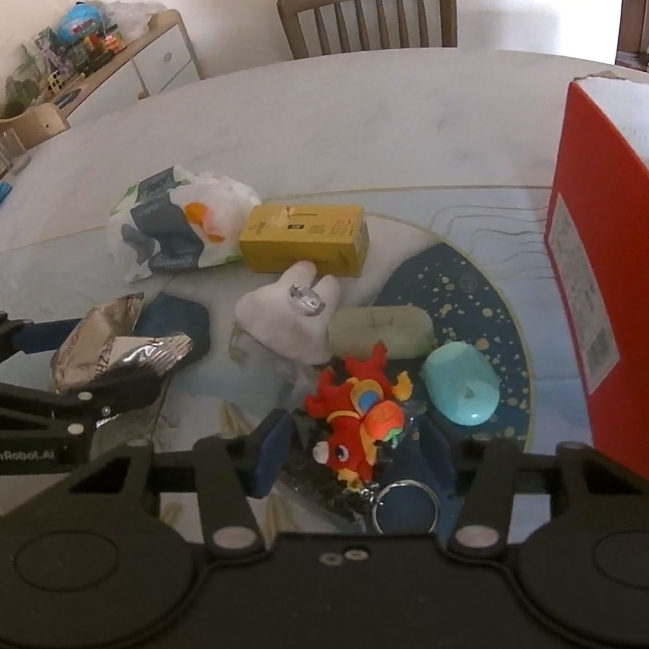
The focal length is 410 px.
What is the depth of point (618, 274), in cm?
13.8
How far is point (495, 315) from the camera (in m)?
0.21
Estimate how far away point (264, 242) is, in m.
0.23
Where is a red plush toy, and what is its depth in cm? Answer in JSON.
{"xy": [361, 413], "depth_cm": 15.4}
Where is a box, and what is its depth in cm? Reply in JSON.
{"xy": [331, 236], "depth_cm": 22.0}
